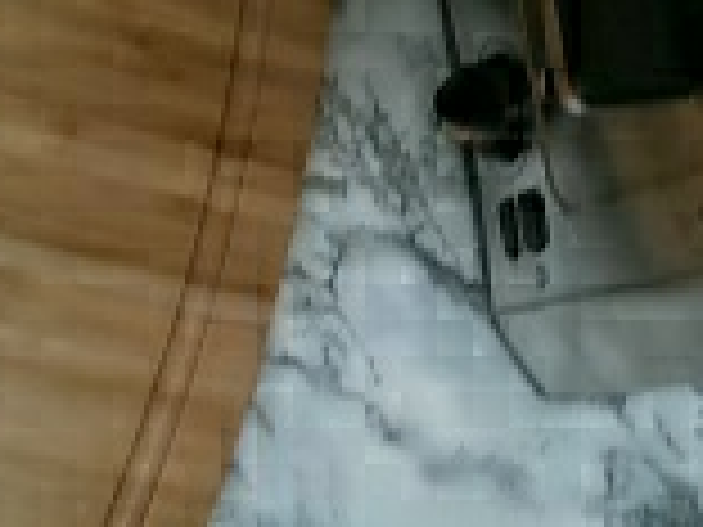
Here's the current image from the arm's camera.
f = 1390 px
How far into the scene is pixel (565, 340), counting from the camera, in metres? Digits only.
0.358
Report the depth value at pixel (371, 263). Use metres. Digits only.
0.409
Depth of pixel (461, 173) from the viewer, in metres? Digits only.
0.419
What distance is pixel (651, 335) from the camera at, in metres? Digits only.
0.321
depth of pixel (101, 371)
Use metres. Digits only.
0.367
